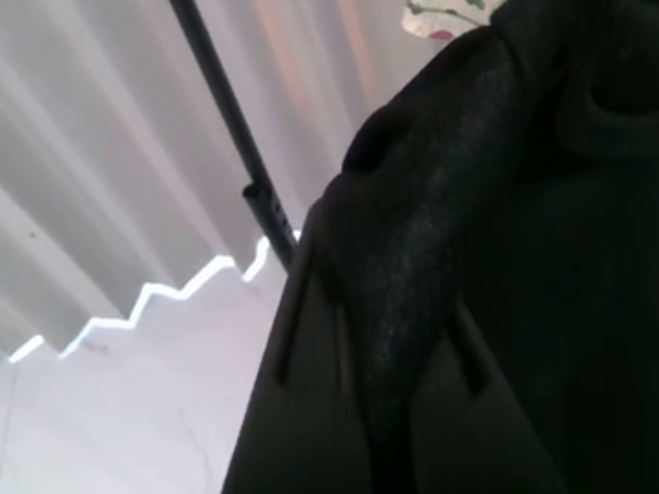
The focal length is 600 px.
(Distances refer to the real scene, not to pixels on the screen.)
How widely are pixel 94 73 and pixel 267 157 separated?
41.4 cm

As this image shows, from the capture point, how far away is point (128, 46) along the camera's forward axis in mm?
1090

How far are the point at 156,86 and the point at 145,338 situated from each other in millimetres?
667

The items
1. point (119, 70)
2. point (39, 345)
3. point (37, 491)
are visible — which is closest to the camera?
point (119, 70)

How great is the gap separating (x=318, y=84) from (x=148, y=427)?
2.833 feet

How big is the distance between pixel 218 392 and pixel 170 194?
47.2 centimetres

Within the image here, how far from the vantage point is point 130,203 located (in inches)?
52.51

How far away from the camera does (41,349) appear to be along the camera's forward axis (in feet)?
5.108

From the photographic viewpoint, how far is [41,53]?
1.049 metres

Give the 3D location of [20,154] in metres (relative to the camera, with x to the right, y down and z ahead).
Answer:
(-0.631, -0.190, 1.172)

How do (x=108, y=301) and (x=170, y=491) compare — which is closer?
(x=170, y=491)

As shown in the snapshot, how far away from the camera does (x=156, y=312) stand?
1.543m

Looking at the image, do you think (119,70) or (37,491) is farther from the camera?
(37,491)

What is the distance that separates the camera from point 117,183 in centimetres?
128.6

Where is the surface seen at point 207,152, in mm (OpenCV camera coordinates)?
(-274, -211, 1302)

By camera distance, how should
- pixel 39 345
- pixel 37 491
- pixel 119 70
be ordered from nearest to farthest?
pixel 119 70 → pixel 37 491 → pixel 39 345

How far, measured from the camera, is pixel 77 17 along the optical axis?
1.024m

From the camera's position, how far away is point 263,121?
4.203 ft

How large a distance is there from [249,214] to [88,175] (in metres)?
0.386

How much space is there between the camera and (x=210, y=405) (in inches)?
53.16

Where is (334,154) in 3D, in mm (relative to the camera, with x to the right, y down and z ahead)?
(11, -219, 1392)

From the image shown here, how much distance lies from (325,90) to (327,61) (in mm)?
68

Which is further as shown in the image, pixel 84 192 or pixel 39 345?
pixel 39 345
